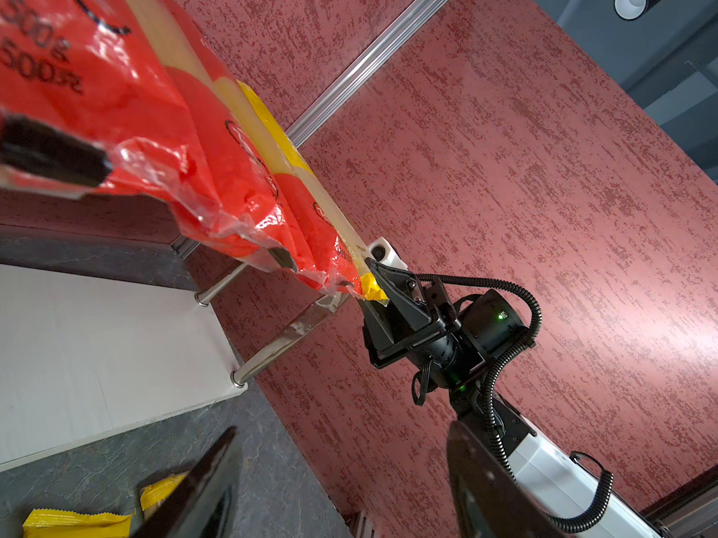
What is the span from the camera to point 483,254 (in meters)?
0.65

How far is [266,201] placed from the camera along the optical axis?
112mm

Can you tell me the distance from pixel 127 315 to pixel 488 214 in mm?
664

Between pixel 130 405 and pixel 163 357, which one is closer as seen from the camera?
pixel 130 405

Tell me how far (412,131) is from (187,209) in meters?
0.67

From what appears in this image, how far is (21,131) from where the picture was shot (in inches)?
2.07

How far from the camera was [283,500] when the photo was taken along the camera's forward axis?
525 millimetres

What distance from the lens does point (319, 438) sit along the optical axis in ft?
2.31

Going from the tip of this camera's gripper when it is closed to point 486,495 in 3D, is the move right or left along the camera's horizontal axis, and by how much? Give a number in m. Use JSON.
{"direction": "right", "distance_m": 0.034}

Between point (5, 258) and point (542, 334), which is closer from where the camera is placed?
point (5, 258)

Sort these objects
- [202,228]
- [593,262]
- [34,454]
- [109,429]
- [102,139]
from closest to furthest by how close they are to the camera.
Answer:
[102,139]
[202,228]
[34,454]
[109,429]
[593,262]

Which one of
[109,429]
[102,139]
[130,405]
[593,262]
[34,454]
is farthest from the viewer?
[593,262]

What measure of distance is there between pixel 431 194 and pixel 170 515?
670mm

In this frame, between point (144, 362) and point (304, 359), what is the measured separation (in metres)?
0.37

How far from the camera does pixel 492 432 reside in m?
0.33

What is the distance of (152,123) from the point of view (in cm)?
7.5

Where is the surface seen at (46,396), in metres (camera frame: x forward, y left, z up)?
(0.274, 0.298, -0.113)

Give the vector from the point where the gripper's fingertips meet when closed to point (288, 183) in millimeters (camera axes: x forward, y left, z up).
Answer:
(102, 41, 103)

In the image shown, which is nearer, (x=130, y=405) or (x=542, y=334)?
(x=130, y=405)

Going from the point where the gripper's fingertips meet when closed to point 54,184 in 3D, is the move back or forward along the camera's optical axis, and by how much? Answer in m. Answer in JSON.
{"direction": "back", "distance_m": 0.034}

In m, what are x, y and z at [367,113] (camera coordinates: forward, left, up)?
(0.694, -0.019, 0.334)

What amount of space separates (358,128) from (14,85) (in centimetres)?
70.1

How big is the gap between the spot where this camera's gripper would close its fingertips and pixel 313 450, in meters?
0.71

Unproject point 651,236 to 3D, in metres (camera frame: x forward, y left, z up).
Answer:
(0.607, -0.560, 0.059)

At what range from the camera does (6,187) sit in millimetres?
57

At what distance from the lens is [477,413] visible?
33.5 cm

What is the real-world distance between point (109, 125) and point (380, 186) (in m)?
0.65
